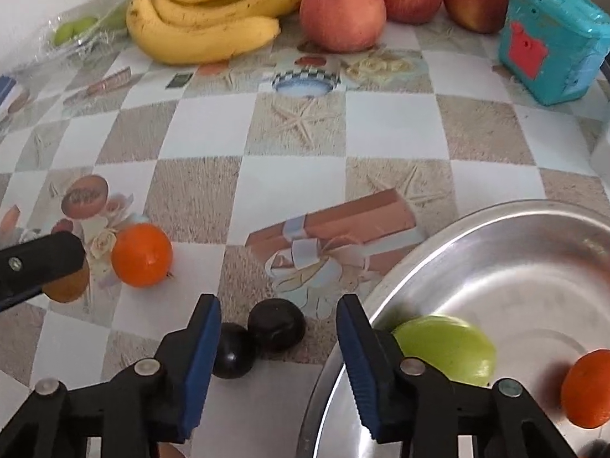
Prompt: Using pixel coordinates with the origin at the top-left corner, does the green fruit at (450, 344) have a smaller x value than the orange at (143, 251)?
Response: No.

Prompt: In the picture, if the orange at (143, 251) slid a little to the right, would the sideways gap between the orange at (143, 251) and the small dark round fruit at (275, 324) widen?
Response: No.

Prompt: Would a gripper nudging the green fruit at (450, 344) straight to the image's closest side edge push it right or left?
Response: Right.

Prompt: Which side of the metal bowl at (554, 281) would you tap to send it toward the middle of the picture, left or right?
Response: Right.

